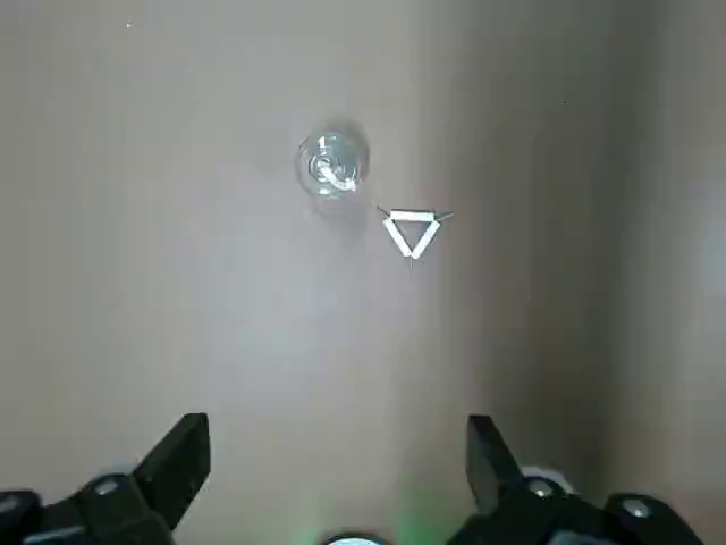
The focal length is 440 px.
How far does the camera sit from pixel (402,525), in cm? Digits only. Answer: 68.9
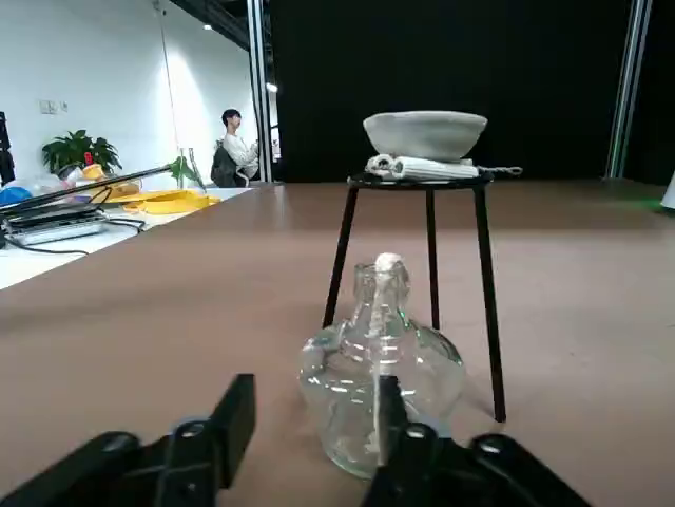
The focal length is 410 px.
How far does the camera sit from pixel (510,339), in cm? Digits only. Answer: 30.6
